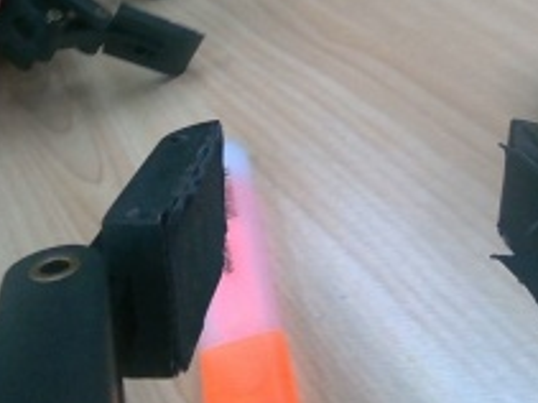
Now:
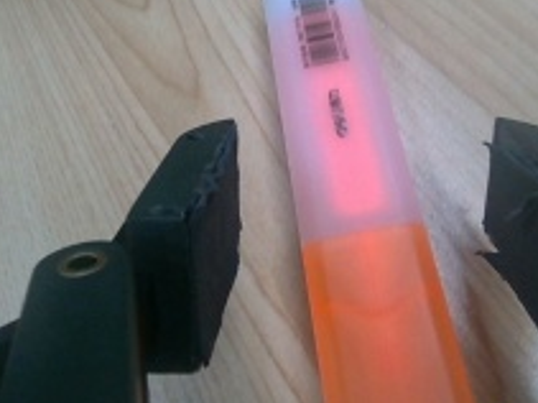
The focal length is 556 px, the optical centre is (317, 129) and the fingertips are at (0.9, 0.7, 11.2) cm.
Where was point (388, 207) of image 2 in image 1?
[258, 322]
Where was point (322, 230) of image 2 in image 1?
[210, 340]
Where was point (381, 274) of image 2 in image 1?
[249, 367]
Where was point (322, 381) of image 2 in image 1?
out of view
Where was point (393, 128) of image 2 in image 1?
[269, 268]
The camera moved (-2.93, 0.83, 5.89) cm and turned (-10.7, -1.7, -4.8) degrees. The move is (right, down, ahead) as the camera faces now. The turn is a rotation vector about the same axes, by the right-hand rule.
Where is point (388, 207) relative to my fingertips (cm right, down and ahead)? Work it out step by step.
In image 1: (258, 322)
Lens distortion: small
With the camera's turn undone = (258, 322) rotated by (10.7, 1.7, 4.8) degrees = (266, 207)
Disparity in x = 266 - 388 = -122 px
Pixels from centre = 266 - 317 = -51 px
Depth = (focal length × move right - pixels from centre × move ahead) / disparity = (556 × (-2.93) - (-51) × 5.89) / (-122) = (-1629.08 - (-300.39)) / (-122) = -1328.69 / (-122) = 10.9 cm
Right of the camera = (x - centre x) × depth / focal length = (388 - 317) × 10.9 / 556 = 1.4 cm
Down from the camera = (y - centre y) × depth / focal length = (207 - 129) × 10.9 / 556 = 1.5 cm
From the fingertips = (right, down, depth) - fingertips = (1.4, 1.5, 10.9) - (0.9, 0.7, 11.2) = (0.5, 0.8, -0.3) cm
Between the fingers? yes
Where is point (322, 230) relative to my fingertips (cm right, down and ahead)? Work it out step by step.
In image 1: (210, 340)
Lens distortion: small
With the camera's turn undone = (210, 340) rotated by (10.7, 1.7, 4.8) degrees = (220, 219)
Disparity in x = 220 - 322 = -102 px
Pixels from centre = 220 - 317 = -97 px
Depth = (focal length × move right - pixels from centre × move ahead) / disparity = (556 × (-2.93) - (-97) × 5.89) / (-102) = (-1629.08 - (-571.33)) / (-102) = -1057.75 / (-102) = 10.4 cm
Right of the camera = (x - centre x) × depth / focal length = (322 - 317) × 10.4 / 556 = 0.1 cm
Down from the camera = (y - centre y) × depth / focal length = (230 - 129) × 10.4 / 556 = 1.9 cm
From the fingertips = (right, down, depth) - fingertips = (0.1, 1.9, 10.4) - (0.9, 0.7, 11.2) = (-0.8, 1.2, -0.8) cm
Between the fingers? yes
